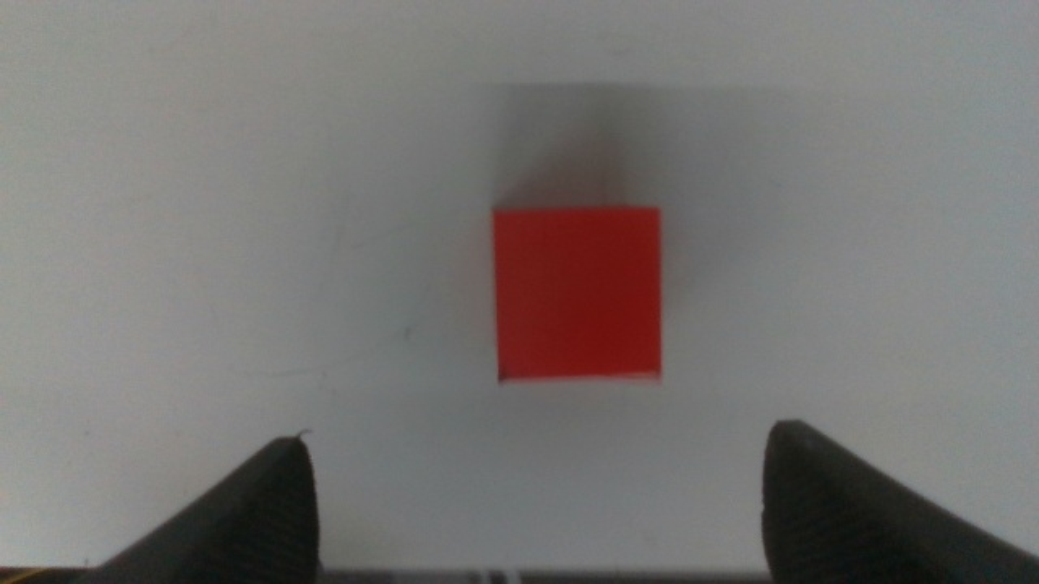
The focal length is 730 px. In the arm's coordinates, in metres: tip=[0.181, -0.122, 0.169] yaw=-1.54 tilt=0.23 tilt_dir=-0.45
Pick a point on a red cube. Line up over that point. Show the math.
Red cube: at (577, 294)
Spot straight below the gripper: (501, 356)
Gap right in the picture ~ 0.022 m
Gap up in the picture ~ 0.016 m
Picture right, in the arm's axes = (cos(yaw), sin(yaw)) = (cos(-1.54), sin(-1.54)) = (0.031, -1.000)
Picture up, in the arm's axes = (-sin(yaw), cos(yaw)) = (1.000, 0.031)
Move = gap right * picture right + gap up * picture up = 0.022 * (0.031, -1.000) + 0.016 * (1.000, 0.031) = (0.017, -0.022) m
Target = tip + move = (0.181, -0.122) + (0.017, -0.022) = (0.198, -0.144) m
Length of the move = sqrt(0.017**2 + (-0.022)**2) = 0.028 m
Lined up to begin with (within 0.02 m)? 0.028 >= 0.02, so no
